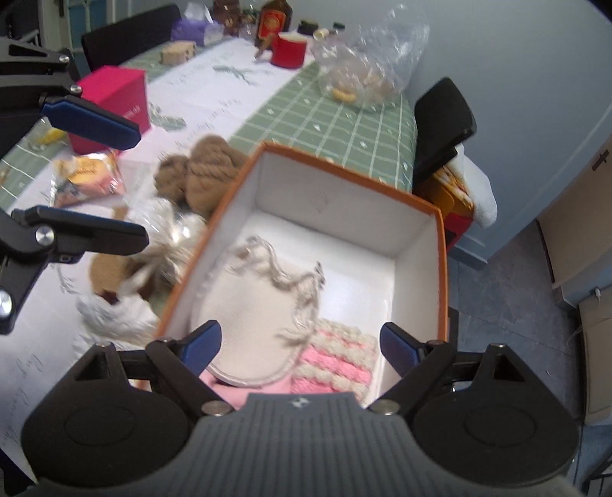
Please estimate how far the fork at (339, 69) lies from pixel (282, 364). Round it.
I can't find the fork in this picture.
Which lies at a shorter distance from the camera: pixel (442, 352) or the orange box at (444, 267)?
Looks like pixel (442, 352).
